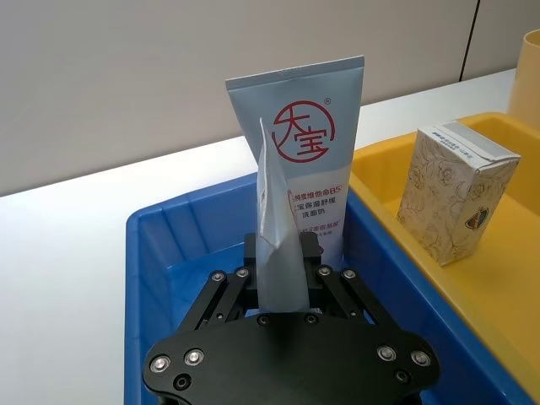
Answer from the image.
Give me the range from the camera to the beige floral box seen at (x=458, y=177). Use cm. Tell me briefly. Looks like 22.4 centimeters.
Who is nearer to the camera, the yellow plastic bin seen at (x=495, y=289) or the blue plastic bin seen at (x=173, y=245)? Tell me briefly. The yellow plastic bin, I think.
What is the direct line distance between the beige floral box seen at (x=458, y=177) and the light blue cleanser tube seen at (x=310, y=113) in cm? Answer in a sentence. I'd say 11.9 centimeters.
